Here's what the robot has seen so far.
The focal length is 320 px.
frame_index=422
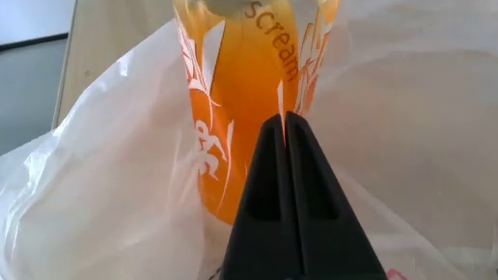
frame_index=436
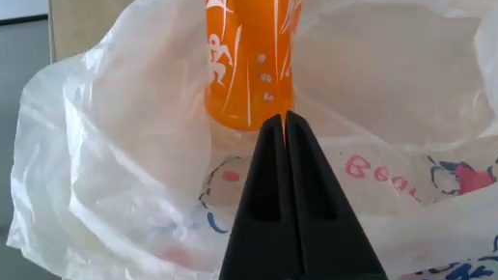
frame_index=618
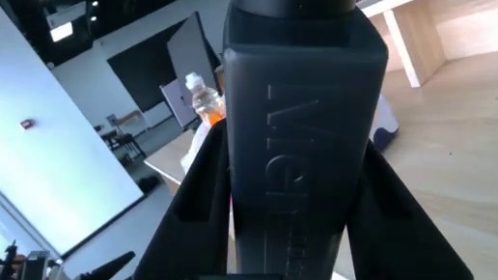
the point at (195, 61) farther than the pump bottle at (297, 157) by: 110cm.
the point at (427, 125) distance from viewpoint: 47cm.
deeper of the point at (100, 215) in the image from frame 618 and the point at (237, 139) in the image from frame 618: The point at (100, 215) in the image from frame 618.
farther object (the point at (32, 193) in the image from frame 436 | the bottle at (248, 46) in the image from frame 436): The bottle at (248, 46) in the image from frame 436.
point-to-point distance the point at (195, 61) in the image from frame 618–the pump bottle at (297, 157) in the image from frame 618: 116cm.
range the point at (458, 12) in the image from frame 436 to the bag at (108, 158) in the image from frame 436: 26cm.
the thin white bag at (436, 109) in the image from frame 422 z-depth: 20cm.
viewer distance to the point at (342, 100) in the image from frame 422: 22cm.
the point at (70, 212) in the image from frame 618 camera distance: 371cm.
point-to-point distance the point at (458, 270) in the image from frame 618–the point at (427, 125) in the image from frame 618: 47cm.
